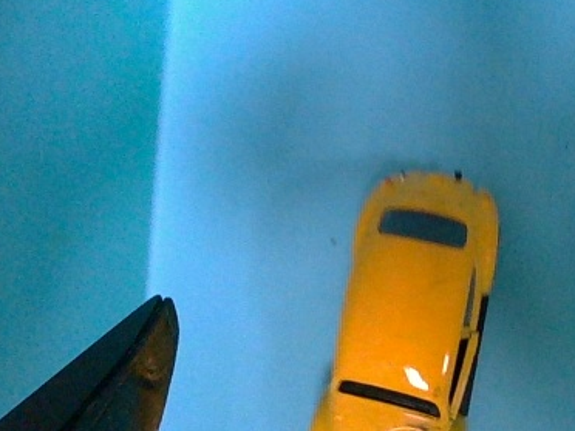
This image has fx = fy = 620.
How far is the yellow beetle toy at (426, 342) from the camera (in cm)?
18.2
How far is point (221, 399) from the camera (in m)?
0.22
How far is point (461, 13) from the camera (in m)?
0.23
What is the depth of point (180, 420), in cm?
22.1
